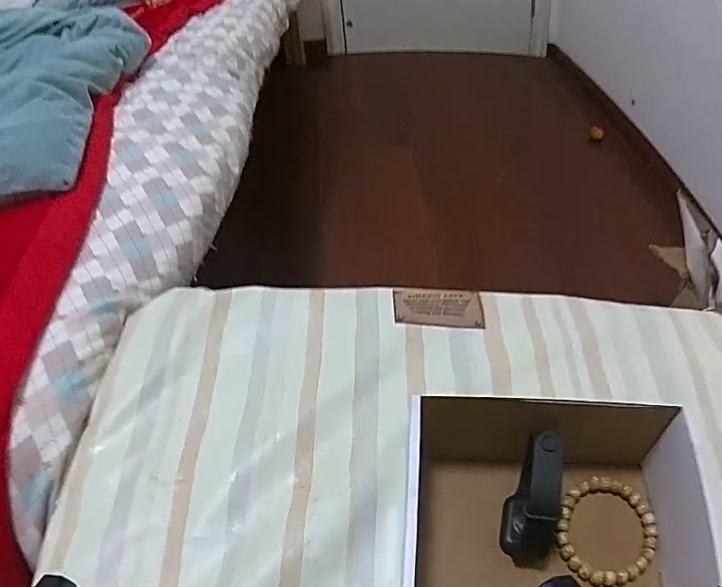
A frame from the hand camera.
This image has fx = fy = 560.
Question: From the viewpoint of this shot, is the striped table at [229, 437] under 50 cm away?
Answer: Yes.

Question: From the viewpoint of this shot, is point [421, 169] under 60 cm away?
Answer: No.

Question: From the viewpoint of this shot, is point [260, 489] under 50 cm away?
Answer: Yes.

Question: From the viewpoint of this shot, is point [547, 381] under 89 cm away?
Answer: Yes.

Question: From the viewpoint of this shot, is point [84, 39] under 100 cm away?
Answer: Yes.

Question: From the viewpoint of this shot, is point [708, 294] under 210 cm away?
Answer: Yes.

